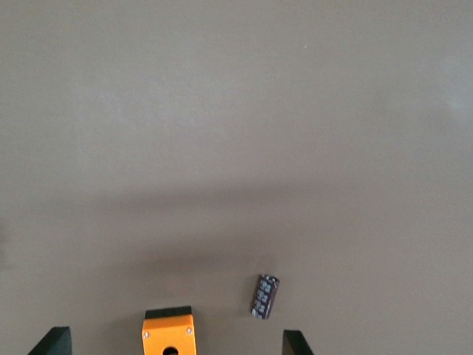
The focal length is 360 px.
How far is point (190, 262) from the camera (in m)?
0.545
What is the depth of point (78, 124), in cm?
49.4
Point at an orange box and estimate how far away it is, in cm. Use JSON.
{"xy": [169, 329], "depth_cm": 49.4}
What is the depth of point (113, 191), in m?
0.515
